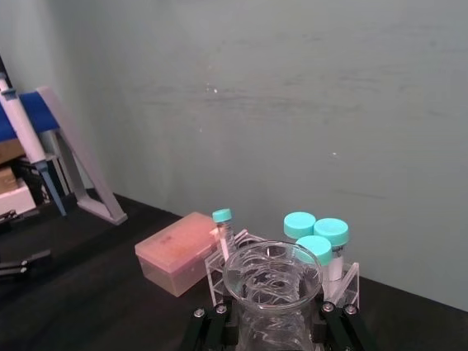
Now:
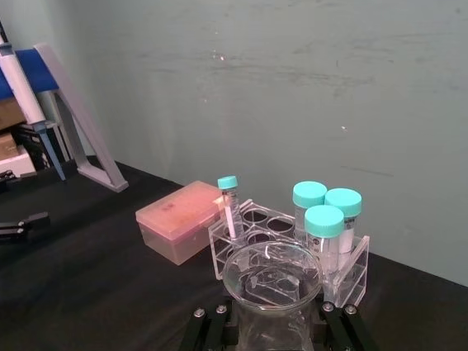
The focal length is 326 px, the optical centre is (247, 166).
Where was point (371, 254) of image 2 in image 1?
[362, 279]
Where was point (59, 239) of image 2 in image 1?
[60, 274]
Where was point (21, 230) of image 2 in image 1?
[24, 269]
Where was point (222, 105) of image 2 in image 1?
[217, 135]
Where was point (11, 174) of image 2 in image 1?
[15, 214]
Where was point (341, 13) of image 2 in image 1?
[325, 48]
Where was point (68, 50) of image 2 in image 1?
[66, 86]
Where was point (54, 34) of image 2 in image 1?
[54, 71]
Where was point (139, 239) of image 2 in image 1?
[139, 272]
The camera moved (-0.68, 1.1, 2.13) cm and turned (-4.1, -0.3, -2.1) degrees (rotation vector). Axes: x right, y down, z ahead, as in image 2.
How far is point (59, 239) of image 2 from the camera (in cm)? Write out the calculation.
Match in image 1: (60, 274)
Lens distortion: small
Without the rotation = (60, 274) rotated by (4.1, 0.3, 2.1) degrees = (63, 242)
Parallax in x = 63 - 59 = 4 px, too small to triangulate
Depth: about 49.8 cm
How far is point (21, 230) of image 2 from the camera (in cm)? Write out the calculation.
Match in image 1: (24, 269)
Lens distortion: small
Without the rotation = (24, 269) rotated by (4.1, 0.3, 2.1) degrees = (28, 236)
Parallax in x = 28 - 21 = 7 px, too small to triangulate
Depth: about 34.7 cm
